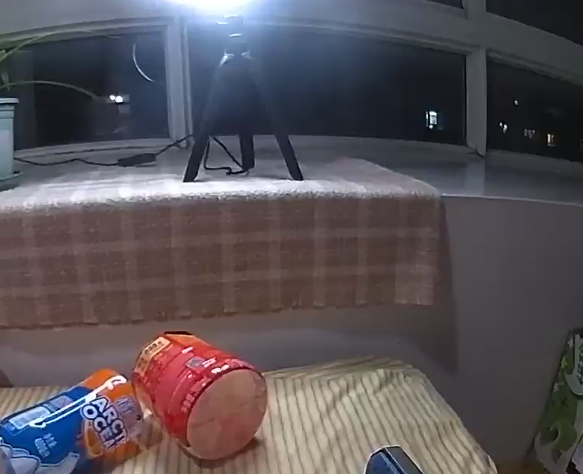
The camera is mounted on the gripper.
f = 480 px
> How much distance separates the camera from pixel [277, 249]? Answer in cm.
approx. 49.0 centimeters
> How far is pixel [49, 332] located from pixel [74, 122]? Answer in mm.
approx. 850 millimeters
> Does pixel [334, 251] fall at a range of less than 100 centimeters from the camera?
yes
